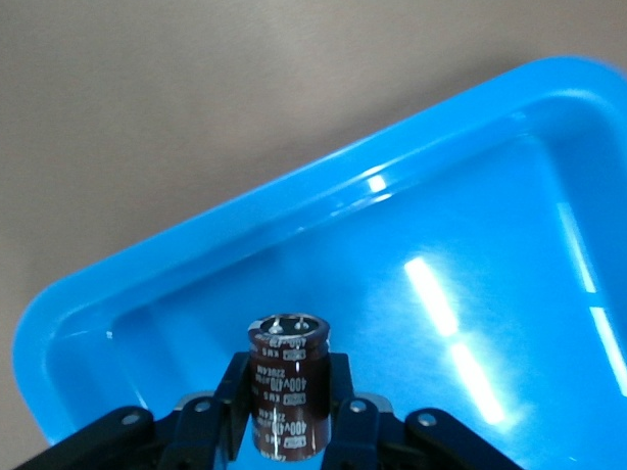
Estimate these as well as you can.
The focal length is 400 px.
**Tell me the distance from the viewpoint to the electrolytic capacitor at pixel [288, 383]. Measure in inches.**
Around 5.4 inches

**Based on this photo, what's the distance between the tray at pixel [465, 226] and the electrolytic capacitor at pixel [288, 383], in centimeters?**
Around 9.9 centimeters

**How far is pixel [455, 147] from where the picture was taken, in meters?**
Around 0.151 meters

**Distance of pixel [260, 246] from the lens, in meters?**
Around 0.171 meters

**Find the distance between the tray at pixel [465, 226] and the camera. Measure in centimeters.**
Around 17.2 centimeters

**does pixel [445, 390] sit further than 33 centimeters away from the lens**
No

